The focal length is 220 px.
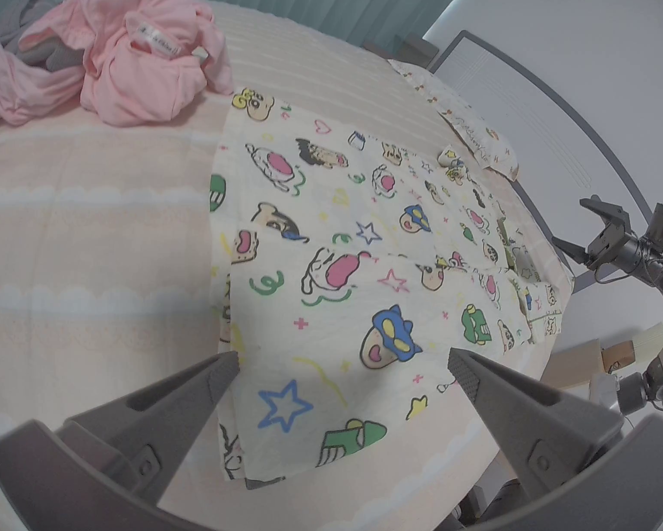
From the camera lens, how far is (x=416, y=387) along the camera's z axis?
0.474 feet

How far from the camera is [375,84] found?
0.511 meters

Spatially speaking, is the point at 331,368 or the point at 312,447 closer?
the point at 312,447

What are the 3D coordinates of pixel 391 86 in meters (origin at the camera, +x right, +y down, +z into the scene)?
(0.196, -0.590, 0.591)

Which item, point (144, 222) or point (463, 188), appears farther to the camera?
point (463, 188)

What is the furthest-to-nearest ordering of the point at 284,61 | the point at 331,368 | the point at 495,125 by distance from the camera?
the point at 495,125
the point at 284,61
the point at 331,368

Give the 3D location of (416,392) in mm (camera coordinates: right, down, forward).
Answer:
(59, 91, 142)

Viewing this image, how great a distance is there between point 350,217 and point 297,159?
0.078 metres

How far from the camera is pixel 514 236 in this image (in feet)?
1.253

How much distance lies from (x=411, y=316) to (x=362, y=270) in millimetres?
54

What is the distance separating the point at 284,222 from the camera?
0.168 m

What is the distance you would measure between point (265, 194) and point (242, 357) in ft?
0.402

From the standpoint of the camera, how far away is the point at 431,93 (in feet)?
2.324

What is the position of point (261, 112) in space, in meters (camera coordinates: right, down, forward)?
(-0.076, -0.159, 0.198)

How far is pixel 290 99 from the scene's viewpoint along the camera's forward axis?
0.871 feet

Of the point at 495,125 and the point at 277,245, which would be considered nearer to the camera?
the point at 277,245

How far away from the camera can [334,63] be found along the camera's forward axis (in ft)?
1.525

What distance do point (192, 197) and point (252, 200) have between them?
4.5 centimetres

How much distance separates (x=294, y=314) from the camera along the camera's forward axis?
0.419ft

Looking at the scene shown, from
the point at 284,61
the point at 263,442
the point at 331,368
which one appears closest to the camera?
the point at 263,442

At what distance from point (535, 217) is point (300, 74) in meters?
1.046

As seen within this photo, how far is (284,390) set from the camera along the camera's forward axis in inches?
4.13

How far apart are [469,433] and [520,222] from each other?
2.196ft
